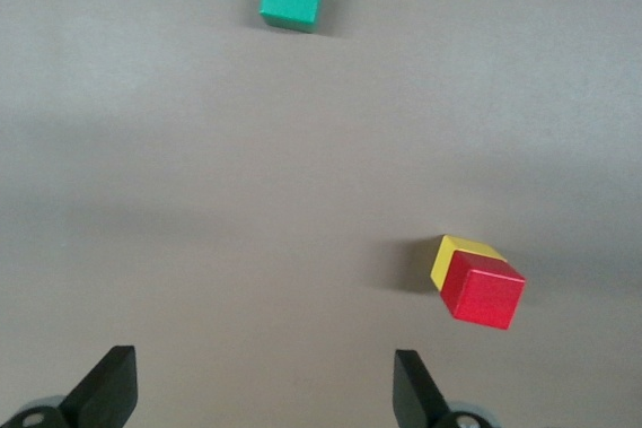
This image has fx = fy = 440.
Prompt: If this image were displayed normally, would the yellow block @ (451, 244) show up on the left or right half?
Response: Right

Prompt: With the gripper at the image centre, which of its sides is more likely to bump the red block @ (482, 290), left or right?
Response: Right

